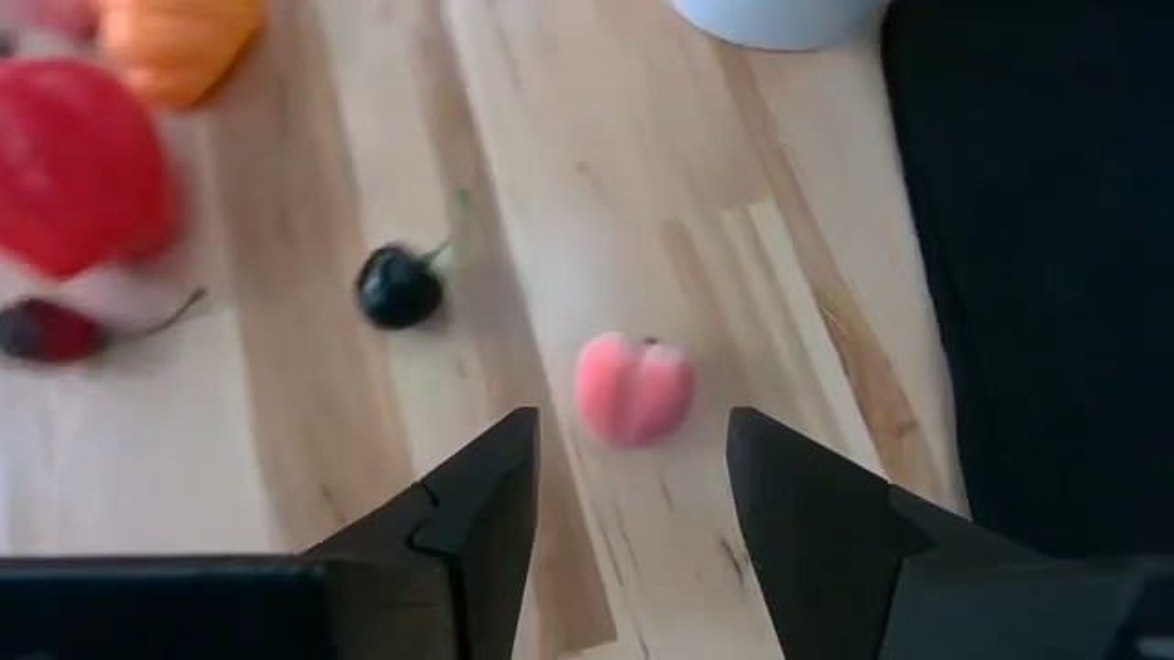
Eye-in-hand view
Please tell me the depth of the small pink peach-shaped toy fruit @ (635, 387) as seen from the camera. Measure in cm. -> The estimated depth of the small pink peach-shaped toy fruit @ (635, 387) from the camera is 15.4 cm.
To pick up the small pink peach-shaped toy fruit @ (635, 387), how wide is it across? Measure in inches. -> The small pink peach-shaped toy fruit @ (635, 387) is roughly 1.2 in across.
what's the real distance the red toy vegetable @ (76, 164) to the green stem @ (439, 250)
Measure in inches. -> The red toy vegetable @ (76, 164) and the green stem @ (439, 250) are 3.8 in apart.
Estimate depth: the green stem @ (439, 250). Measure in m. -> From where the picture was taken, the green stem @ (439, 250) is about 0.188 m away.
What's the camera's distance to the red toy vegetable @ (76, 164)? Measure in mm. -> Seen from the camera, the red toy vegetable @ (76, 164) lies at a depth of 155 mm.
